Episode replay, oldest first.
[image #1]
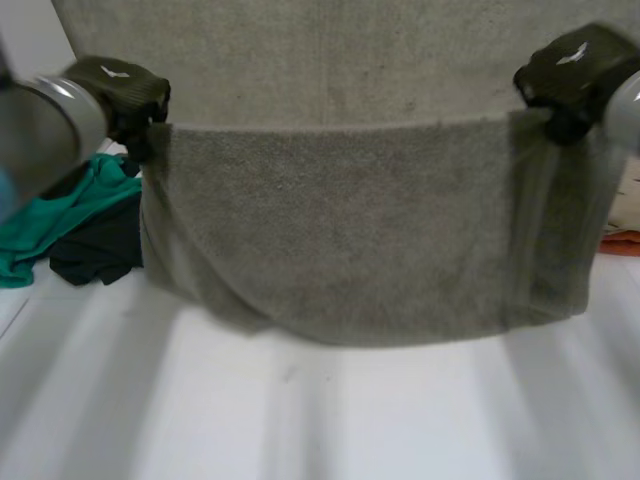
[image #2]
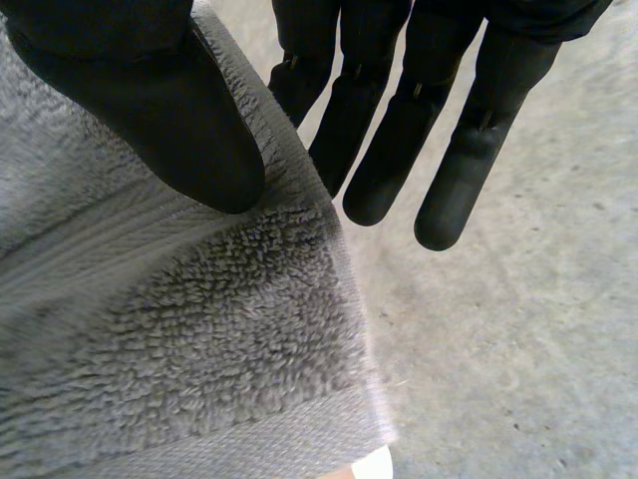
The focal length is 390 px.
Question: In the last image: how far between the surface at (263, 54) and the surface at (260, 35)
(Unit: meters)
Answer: roughly 0.034 m

